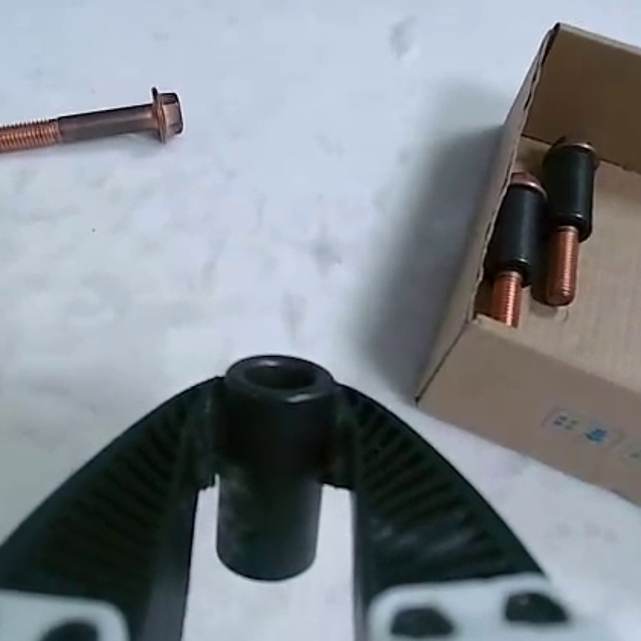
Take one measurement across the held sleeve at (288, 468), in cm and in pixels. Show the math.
True size ~ 1.9 cm
Endpoints: (219, 466), (327, 470)
Size in pixels = sqrt((327 - 219)**2 + (470 - 466)**2) = 108 px
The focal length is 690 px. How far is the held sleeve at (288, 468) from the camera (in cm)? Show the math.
Distance = focal length * true size / size in pixels = 690 * 1.9 / 108 = 12.1 cm
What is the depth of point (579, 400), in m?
0.169
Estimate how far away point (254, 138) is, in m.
0.254
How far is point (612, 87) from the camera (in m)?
0.241
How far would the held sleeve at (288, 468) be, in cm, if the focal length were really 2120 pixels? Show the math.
Distance = focal length * true size / size in pixels = 2120 * 1.9 / 108 = 37.3 cm
